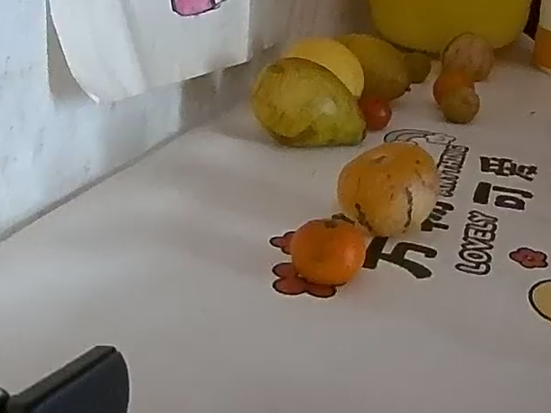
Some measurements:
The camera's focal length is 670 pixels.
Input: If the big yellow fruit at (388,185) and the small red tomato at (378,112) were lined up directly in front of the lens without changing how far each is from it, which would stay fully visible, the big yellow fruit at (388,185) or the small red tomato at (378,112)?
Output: the big yellow fruit
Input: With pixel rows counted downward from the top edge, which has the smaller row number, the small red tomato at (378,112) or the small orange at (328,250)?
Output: the small red tomato
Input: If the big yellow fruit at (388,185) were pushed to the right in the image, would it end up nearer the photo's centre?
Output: no
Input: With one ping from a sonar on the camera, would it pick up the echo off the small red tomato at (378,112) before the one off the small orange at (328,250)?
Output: no
